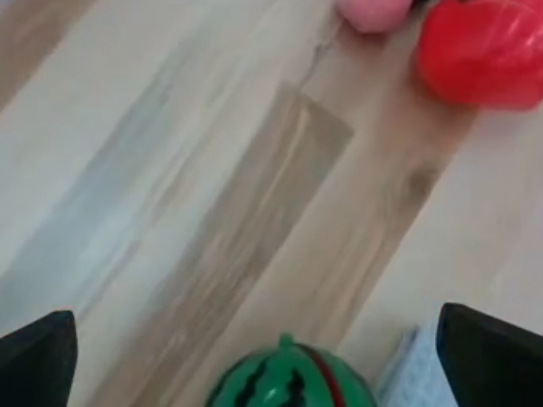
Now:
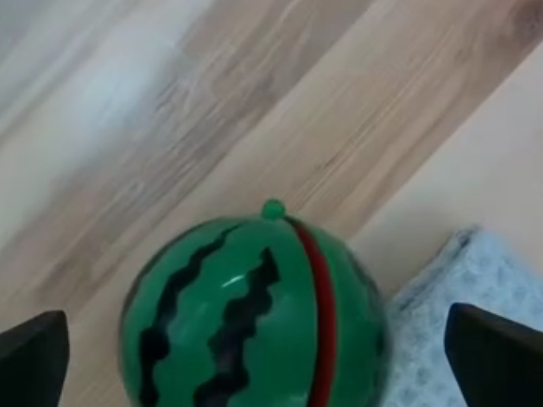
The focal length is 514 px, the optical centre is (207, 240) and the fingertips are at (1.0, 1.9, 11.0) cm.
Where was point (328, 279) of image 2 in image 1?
[335, 380]
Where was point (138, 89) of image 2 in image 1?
[172, 269]
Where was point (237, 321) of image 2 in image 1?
out of view
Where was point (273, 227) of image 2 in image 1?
[292, 353]
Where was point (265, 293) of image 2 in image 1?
[300, 396]
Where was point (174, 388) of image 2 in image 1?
out of view
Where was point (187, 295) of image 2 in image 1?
out of view
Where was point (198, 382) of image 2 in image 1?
out of view
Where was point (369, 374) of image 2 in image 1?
out of view
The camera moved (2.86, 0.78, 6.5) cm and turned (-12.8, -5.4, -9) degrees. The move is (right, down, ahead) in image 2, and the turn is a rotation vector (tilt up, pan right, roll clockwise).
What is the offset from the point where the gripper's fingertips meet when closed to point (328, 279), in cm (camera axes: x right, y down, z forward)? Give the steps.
Same point in image 1: (335, 380)
Lens distortion: small
Corrected for the turn = (335, 380) rotated by (12.8, 5.4, 9) degrees = (367, 286)
Disparity in x = 367 - 328 = 39 px
Pixels from centre = 367 - 207 = 160 px
Depth = (focal length * move right - pixels from centre * move ahead) / disparity = (514 * 2.86 - 160 * 6.5) / 39 = (1470.04 - 1040) / 39 = 430.04 / 39 = 11.0 cm
Right of the camera = (x - centre x) * depth / focal length = (328 - 207) * 11.0 / 514 = 2.6 cm
Down from the camera = (y - centre y) * depth / focal length = (279 - 240) * 11.0 / 514 = 0.8 cm
Offset = (right, down, depth) - fingertips = (2.6, 0.8, 11.0) - (1.0, 1.9, 11.0) = (1.6, -1.1, 0.0) cm
Would the fingertips close on that exact spot? yes
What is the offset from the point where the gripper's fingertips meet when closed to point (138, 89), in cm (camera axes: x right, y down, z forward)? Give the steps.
Same point in image 1: (172, 269)
Lens distortion: small
Corrected for the turn = (172, 269) rotated by (12.8, 5.4, 9) degrees = (225, 152)
Disparity in x = 225 - 138 = 87 px
Pixels from centre = 225 - 207 = 18 px
Depth = (focal length * move right - pixels from centre * move ahead) / disparity = (514 * 2.86 - 18 * 6.5) / 87 = (1470.04 - 117) / 87 = 1353.04 / 87 = 15.6 cm
Right of the camera = (x - centre x) * depth / focal length = (138 - 207) * 15.6 / 514 = -2.1 cm
Down from the camera = (y - centre y) * depth / focal length = (89 - 240) * 15.6 / 514 = -4.6 cm
Offset = (right, down, depth) - fingertips = (-2.1, -4.6, 15.6) - (1.0, 1.9, 11.0) = (-3.1, -6.5, 4.6) cm
Would the fingertips close on that exact spot? no
